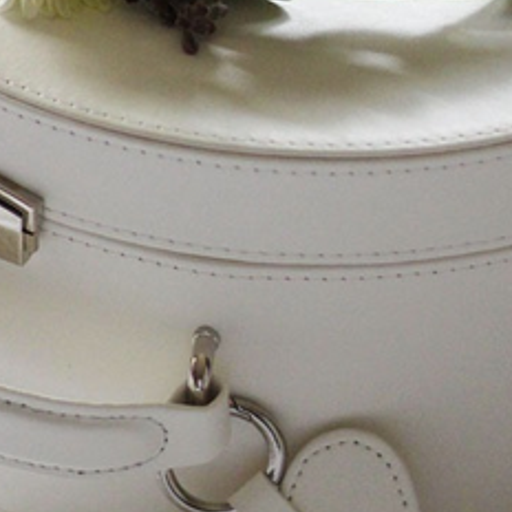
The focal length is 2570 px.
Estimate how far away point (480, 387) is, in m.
0.700
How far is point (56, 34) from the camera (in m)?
0.691
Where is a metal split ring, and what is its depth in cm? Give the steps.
Position in the image: (272, 466)
Endpoints: (184, 510), (274, 424)
Size in the image = √((274 − 184)² + (510 − 424)²) = 124 px
True size ≈ 3.4 cm
Distance = focal length × true size / size in the image = 2570 × 3.4 / 124 = 70.5 cm
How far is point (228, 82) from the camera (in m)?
0.675
